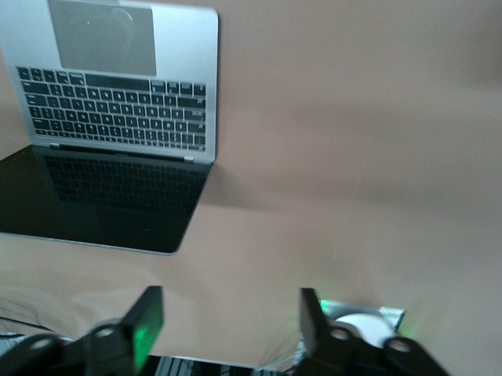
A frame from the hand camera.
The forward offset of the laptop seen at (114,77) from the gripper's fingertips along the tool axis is 11.3 inches.
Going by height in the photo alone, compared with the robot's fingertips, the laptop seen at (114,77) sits higher.
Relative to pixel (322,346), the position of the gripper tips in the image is higher.
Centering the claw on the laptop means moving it 7.2 inches to the left and 7.3 inches up.
